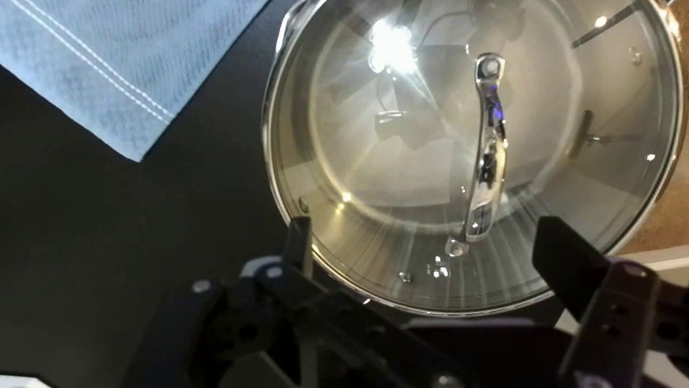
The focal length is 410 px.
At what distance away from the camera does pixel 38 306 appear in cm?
48.1

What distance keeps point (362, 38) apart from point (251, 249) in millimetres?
233

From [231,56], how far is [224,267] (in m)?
0.216

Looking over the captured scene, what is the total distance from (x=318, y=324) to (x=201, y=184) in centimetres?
34.2

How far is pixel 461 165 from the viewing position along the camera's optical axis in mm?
372

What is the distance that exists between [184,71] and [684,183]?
1.343 m

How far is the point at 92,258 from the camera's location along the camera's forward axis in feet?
1.467

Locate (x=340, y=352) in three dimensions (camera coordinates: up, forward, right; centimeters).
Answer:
(-3.2, 8.4, -0.1)

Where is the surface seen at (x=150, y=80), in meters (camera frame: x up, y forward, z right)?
(0.099, 0.361, -0.169)

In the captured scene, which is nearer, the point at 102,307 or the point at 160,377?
the point at 160,377

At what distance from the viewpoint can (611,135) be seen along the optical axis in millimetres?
297

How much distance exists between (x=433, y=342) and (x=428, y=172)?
299mm

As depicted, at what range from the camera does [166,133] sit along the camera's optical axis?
38.3cm

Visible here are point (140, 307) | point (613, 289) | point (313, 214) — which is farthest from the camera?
point (140, 307)

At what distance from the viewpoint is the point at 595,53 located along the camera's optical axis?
298mm

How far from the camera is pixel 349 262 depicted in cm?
31.5

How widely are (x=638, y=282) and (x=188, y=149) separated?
36.3 centimetres

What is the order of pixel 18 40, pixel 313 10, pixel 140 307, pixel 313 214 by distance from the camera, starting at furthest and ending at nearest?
1. pixel 140 307
2. pixel 18 40
3. pixel 313 214
4. pixel 313 10

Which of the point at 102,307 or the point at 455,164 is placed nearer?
the point at 455,164

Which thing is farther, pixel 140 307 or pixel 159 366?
pixel 140 307

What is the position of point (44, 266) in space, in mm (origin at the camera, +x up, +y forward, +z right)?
(-79, 456, -329)

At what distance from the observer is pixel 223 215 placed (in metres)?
0.413

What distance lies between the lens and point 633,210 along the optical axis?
26.0 cm
